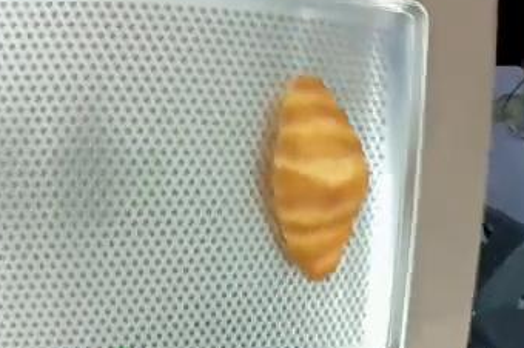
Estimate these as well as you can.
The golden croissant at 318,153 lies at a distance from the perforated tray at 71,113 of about 16.7 centimeters.
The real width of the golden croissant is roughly 6.6 centimeters.
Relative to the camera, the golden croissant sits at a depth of 36.9 centimeters.
